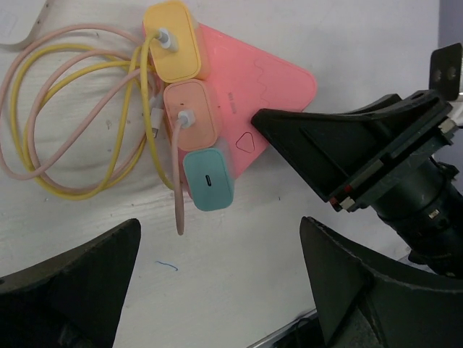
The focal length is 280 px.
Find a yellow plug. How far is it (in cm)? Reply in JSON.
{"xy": [184, 64], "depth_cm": 15.7}
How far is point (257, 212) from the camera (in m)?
0.30
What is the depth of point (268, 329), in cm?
33.1
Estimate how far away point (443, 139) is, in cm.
18.0
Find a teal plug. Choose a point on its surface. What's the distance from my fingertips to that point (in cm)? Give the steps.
Where the fingertips would meet: pixel (220, 223), depth ≈ 14.8 cm
Teal plug: pixel (207, 170), depth ≈ 17.5 cm
Ahead = object depth − fingertip depth = 17.5 − 14.8 = 2.7 cm
Right of the fingertips ≈ -0.9 cm
Down from the fingertips ≈ -2.8 cm
Total distance = √(ahead² + right² + down²) = √(2.7² + (-0.9)² + (-2.8)²) = 4.0 cm
